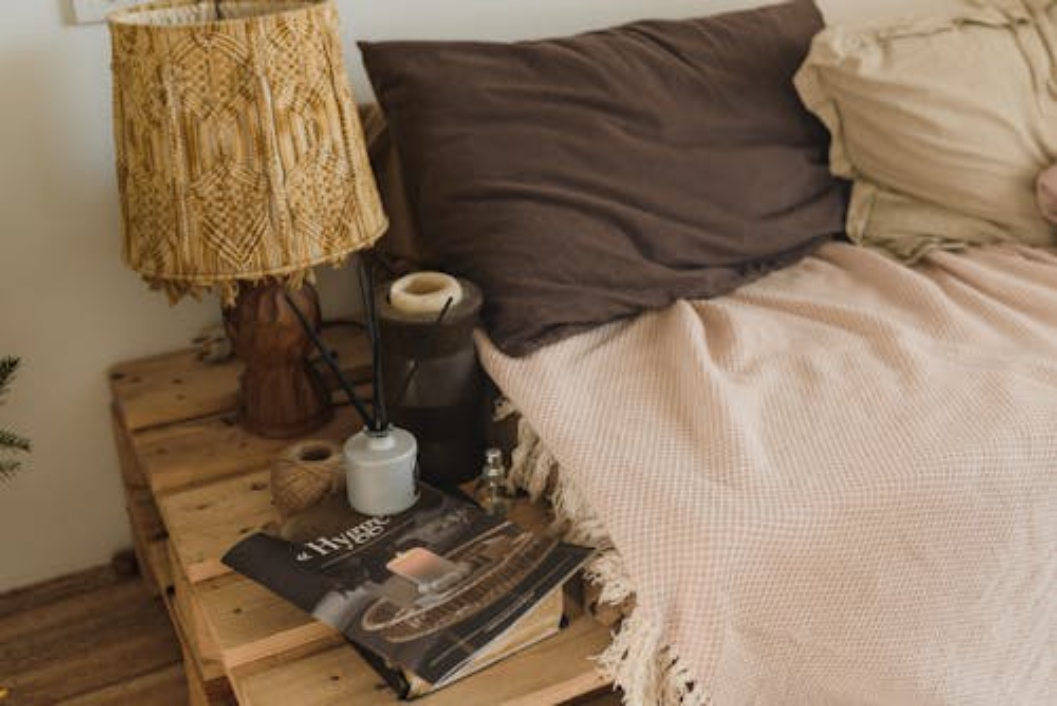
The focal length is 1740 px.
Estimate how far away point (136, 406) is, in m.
1.591
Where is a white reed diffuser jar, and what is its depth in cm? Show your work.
Pixel: (381, 470)
Edge pixels: (381, 514), (383, 430)
Size in pixels = √((383 - 381)² + (514 - 430)²) = 84 px
True size ≈ 6.7 cm
Distance from the camera = focal length × true size / size in pixels = 1740 × 6.7 / 84 = 138.8 cm
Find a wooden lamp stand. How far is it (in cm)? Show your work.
Pixel: (277, 360)
Edge pixels: (265, 282), (288, 438)
Size in pixels = √((288 - 265)² + (438 - 282)²) = 158 px
True size ≈ 14.0 cm
Distance from the camera = focal length × true size / size in pixels = 1740 × 14.0 / 158 = 154.2 cm
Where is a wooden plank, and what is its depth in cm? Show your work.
Pixel: (204, 381)
Edge pixels: (115, 400), (368, 347)
Size in pixels = √((368 - 115)² + (400 - 347)²) = 258 px
True size ≈ 24.3 cm
Distance from the camera = focal length × true size / size in pixels = 1740 × 24.3 / 258 = 163.9 cm
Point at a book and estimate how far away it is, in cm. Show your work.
Pixel: (415, 582)
Edge pixels: (225, 561), (559, 603)
Size in pixels = √((559 - 225)² + (603 - 561)²) = 337 px
True size ≈ 25.4 cm
Distance from the camera = focal length × true size / size in pixels = 1740 × 25.4 / 337 = 131.1 cm
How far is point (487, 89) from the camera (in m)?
1.547
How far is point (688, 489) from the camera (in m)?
1.301
